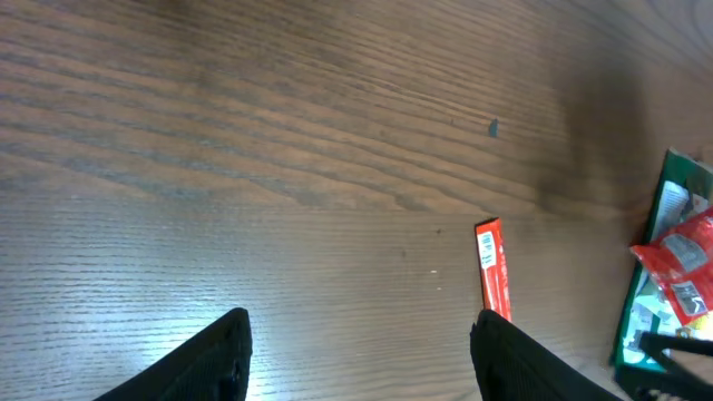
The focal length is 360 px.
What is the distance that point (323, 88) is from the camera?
249 mm

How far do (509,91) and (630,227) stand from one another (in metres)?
0.271

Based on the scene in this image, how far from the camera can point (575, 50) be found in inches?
14.05

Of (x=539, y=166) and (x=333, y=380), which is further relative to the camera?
(x=539, y=166)

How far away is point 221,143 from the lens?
225mm

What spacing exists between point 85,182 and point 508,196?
1.077 ft

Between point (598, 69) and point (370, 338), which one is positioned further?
point (598, 69)

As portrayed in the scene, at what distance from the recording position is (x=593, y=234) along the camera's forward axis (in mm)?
416

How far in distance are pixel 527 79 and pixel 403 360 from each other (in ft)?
0.916

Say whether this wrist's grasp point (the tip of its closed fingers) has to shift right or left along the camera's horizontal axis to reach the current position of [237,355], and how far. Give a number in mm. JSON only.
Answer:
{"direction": "left", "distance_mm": 29}

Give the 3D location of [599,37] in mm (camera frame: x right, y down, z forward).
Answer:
(249, -170, 371)

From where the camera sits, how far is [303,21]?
23.7 cm

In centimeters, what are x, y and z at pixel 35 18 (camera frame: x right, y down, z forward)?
(-16.2, -9.1, 17.9)

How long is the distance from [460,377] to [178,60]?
356mm

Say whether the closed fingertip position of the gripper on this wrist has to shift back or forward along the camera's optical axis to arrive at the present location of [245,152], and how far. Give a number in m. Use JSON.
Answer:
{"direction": "forward", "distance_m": 0.138}

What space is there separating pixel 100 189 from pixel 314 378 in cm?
19.8

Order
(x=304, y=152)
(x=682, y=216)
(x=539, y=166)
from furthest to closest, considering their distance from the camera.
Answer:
(x=682, y=216) → (x=539, y=166) → (x=304, y=152)

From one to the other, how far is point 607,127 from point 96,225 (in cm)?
47.8

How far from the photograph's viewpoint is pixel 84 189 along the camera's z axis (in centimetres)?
19.8

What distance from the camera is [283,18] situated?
0.758ft

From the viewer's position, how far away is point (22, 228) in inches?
7.42

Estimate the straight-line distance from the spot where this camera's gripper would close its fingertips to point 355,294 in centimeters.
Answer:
19.4

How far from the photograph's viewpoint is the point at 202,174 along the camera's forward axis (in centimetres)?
22.3

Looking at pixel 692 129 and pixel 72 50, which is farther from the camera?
pixel 692 129

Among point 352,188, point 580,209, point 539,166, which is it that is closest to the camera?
point 352,188

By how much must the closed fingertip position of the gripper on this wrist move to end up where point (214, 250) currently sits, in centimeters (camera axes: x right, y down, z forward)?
(-9.2, -0.2, 13.8)

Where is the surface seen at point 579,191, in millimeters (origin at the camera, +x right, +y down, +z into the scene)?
(241, -11, 392)
